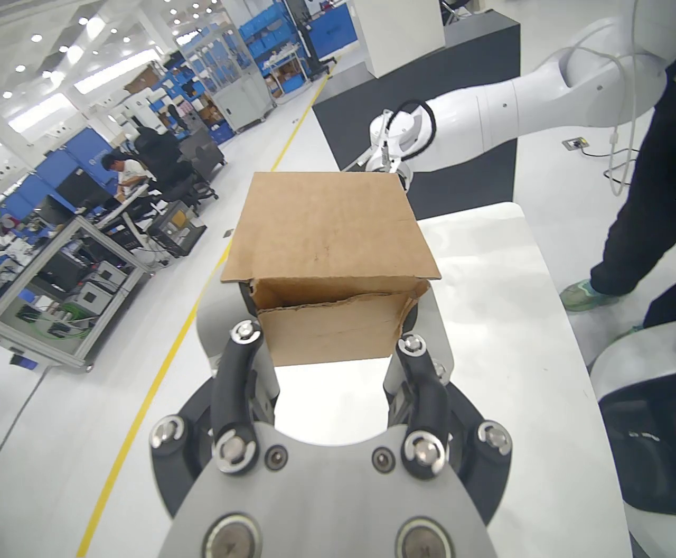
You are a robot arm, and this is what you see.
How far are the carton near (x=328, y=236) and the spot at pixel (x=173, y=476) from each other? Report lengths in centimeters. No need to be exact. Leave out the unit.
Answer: 9
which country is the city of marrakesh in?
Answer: marrakesh is in morocco.
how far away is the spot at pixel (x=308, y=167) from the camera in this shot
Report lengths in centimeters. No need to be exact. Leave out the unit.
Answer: 290
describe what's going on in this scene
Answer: a gripper with black and silver fingers is holding a brown cardboard piece over a white table, with a white robot arm reaching in from the right. behind it is a bright workshop with desks, equipment and blue storage, and someone sits working on the left. another person's legs are visible at the right edge.
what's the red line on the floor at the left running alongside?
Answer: the line is yellow, not red
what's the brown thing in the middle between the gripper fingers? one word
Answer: box
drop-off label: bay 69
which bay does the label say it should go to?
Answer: bay 69
